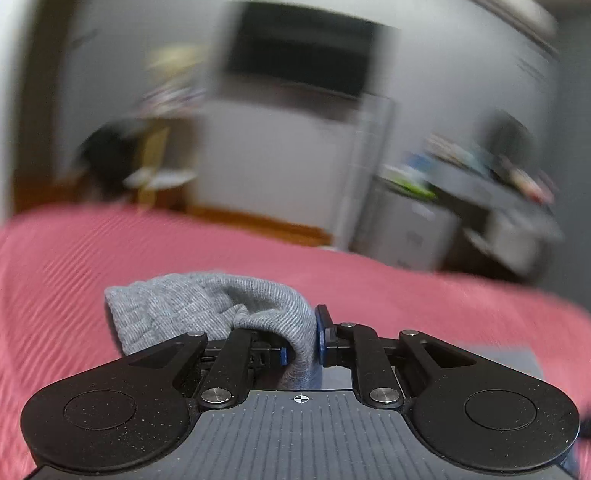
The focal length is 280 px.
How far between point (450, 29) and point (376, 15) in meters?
0.511

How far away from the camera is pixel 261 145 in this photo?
1.760 meters

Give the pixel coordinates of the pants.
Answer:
[208,301]

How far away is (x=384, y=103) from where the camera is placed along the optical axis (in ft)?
4.402

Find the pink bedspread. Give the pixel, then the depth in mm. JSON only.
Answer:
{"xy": [108, 259], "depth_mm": 402}

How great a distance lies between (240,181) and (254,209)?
21.6 cm

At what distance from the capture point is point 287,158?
178.7 cm

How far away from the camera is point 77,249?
15.68 inches

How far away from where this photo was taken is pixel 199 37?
56.71 inches

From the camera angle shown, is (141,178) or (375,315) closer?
(375,315)

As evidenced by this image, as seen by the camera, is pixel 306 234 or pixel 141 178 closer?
pixel 141 178

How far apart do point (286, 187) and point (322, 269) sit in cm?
140.1

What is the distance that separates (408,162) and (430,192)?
1.013 feet

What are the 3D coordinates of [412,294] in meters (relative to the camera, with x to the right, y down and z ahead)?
(0.225, 0.104, 0.509)

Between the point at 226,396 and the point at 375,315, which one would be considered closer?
the point at 226,396

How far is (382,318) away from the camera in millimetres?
424

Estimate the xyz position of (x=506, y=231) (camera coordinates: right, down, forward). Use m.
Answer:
(1.114, -0.045, 1.199)

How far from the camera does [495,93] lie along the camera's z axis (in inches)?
54.18

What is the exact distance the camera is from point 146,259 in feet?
1.422
